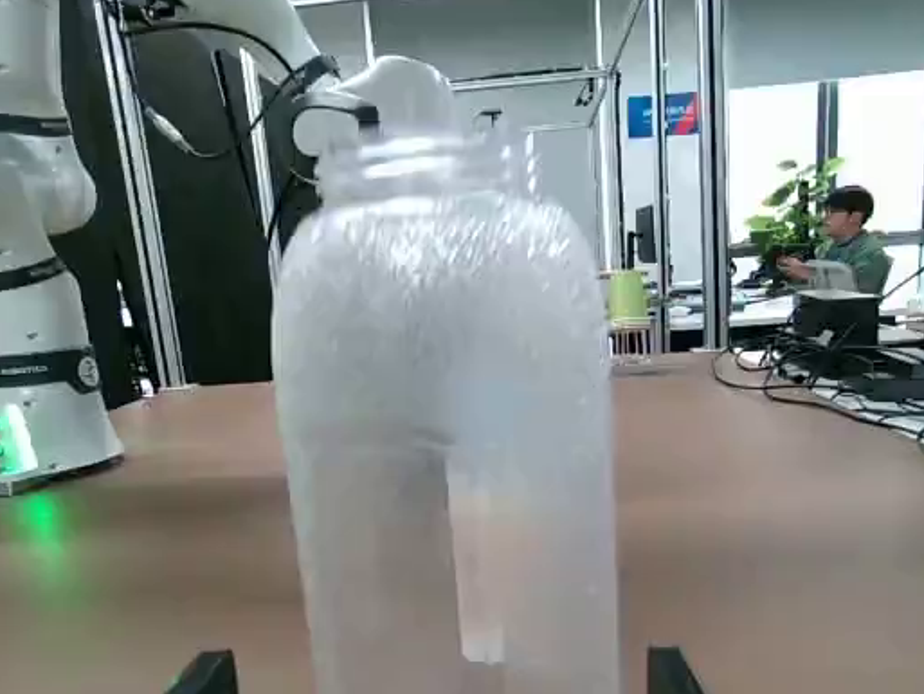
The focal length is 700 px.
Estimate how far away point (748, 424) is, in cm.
84.6
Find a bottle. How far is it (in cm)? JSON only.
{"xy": [447, 498], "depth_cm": 16.4}
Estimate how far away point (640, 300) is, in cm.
120.2
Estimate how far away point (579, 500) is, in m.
0.18
